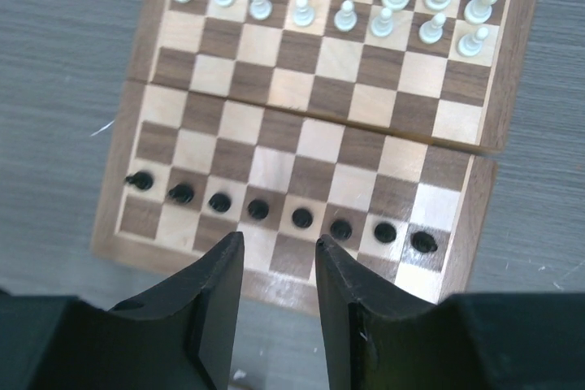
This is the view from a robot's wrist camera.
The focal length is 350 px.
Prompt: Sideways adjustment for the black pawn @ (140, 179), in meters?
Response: 0.105 m to the left

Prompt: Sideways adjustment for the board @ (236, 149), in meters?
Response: 0.032 m to the left

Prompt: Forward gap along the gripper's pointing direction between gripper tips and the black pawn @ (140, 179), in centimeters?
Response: ~10.0 cm

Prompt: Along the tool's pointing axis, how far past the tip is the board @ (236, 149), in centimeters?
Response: ~11.7 cm

